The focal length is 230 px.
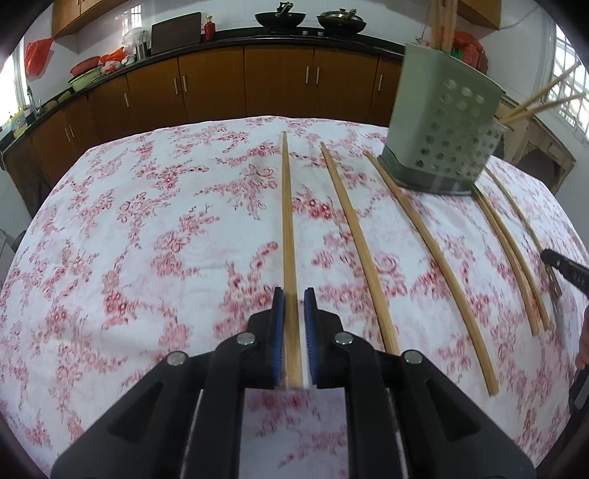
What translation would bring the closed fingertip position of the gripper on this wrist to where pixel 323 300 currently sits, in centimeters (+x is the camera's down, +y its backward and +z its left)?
(0.1, -0.1, -1.8)

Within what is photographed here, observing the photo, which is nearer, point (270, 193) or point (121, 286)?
point (121, 286)

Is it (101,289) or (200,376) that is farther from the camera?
(101,289)

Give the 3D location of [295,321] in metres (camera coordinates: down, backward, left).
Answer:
(0.044, -0.119, -0.001)

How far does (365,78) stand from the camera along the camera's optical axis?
3.373ft

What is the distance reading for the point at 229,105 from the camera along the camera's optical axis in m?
1.128

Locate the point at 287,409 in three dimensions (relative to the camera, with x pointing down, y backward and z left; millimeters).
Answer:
(85, -91, 3)

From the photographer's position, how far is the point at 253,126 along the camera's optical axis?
279mm

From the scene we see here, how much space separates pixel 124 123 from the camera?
104.8 cm

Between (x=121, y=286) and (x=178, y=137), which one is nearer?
(x=121, y=286)

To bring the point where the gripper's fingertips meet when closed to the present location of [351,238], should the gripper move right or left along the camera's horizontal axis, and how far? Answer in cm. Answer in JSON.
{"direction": "right", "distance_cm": 4.3}

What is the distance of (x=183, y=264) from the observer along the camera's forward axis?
5.54 inches

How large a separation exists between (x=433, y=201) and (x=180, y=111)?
1.438 meters

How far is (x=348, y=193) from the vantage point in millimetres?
196

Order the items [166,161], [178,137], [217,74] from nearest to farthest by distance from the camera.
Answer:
[166,161] < [178,137] < [217,74]

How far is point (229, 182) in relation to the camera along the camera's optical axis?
0.197 metres

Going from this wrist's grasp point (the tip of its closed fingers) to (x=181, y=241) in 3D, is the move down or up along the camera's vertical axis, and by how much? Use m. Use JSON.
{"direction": "up", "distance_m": 0.034}

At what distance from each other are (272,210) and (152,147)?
0.217 meters

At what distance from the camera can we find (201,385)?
0.062 m

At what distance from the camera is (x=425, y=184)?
0.203 metres

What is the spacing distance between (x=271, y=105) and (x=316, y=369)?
1388mm

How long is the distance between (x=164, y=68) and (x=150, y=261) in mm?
1383

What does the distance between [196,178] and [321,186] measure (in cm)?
12.1

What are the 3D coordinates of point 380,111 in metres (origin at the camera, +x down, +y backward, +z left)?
(-0.827, -1.198, -0.554)

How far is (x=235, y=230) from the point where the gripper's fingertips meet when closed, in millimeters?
67

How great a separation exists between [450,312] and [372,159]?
7.06 inches

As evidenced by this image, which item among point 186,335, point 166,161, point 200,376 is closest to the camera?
point 200,376
